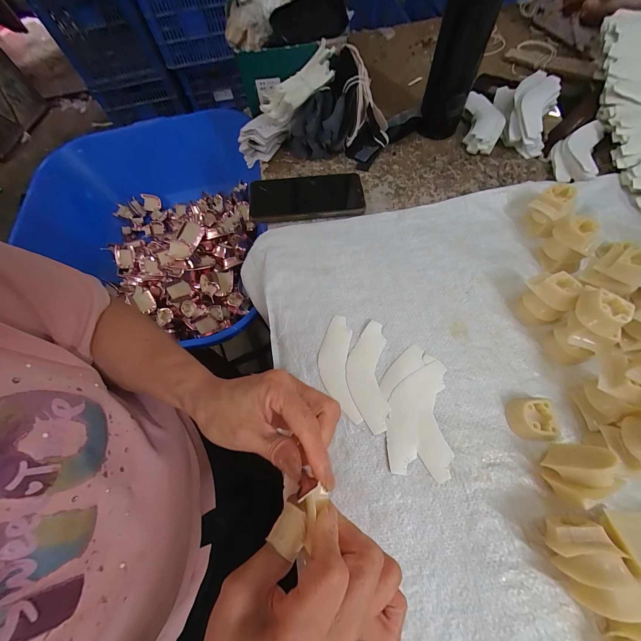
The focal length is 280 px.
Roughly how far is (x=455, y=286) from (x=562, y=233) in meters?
0.135

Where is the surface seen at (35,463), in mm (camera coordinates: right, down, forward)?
(-168, 84, 166)

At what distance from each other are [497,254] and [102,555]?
474 mm

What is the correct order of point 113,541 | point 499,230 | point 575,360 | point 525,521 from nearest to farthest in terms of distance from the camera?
point 113,541 → point 525,521 → point 575,360 → point 499,230

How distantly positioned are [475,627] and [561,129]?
2.042ft

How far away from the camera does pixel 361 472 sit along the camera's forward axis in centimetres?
26.1

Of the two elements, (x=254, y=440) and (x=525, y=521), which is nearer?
(x=254, y=440)

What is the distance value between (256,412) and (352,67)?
1.743 ft

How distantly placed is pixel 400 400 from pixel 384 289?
0.437 ft

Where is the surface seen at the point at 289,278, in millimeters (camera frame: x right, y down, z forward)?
(-39, -52, 352)

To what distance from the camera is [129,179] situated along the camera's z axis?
0.726 meters

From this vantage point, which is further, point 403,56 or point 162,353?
point 403,56

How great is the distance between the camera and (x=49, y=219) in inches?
26.73

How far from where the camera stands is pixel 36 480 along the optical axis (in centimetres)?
16.5

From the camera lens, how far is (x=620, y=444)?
23.8 centimetres

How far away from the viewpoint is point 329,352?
1.015 ft

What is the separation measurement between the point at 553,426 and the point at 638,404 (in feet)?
0.215

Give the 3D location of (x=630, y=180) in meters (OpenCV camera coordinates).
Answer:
(0.424, -0.192, 0.385)

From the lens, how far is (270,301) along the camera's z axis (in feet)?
1.118

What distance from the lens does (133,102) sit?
4.739ft

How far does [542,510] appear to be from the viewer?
0.241 metres

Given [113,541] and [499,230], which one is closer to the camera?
[113,541]

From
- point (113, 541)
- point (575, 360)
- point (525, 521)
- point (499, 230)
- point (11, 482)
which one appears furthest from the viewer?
point (499, 230)
